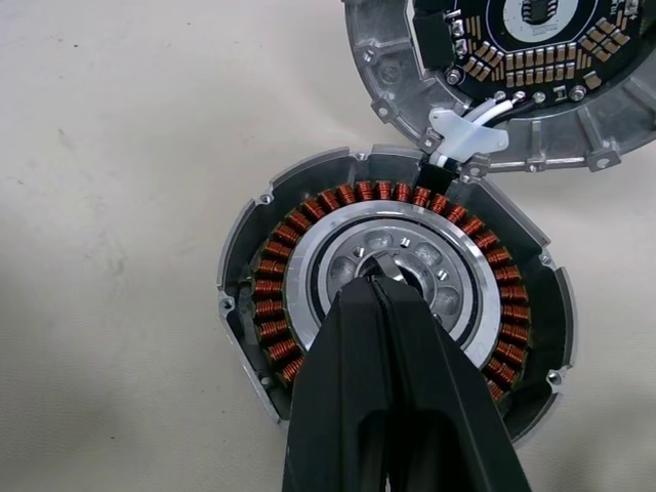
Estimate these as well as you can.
Query: From the camera, how far is point (148, 54)?
(A) 66 mm
(B) 190 mm
(C) 112 mm
(D) 39 mm
Result: (B)
Query: Is the motor housing at (309, 241) nearer to the camera than point (132, 138), or the other way round?
(A) the motor housing at (309, 241)
(B) point (132, 138)
Result: (A)
Query: Which one is more distant from the lens: point (508, 166) or point (138, 185)?
(A) point (508, 166)
(B) point (138, 185)
Result: (B)
Query: Tell me if point (204, 229) is beyond 270 mm from the camera.
(A) No
(B) Yes
Result: (A)
Query: Measure how far the motor housing at (309, 241) and point (273, 288) are from each other. Roughly is fine.
Result: 17 mm
Query: What distance is point (140, 240) from the camera at?
(A) 213 mm
(B) 139 mm
Result: (B)
Query: Give me the depth of point (273, 288).
(A) 77 mm
(B) 110 mm
Result: (B)
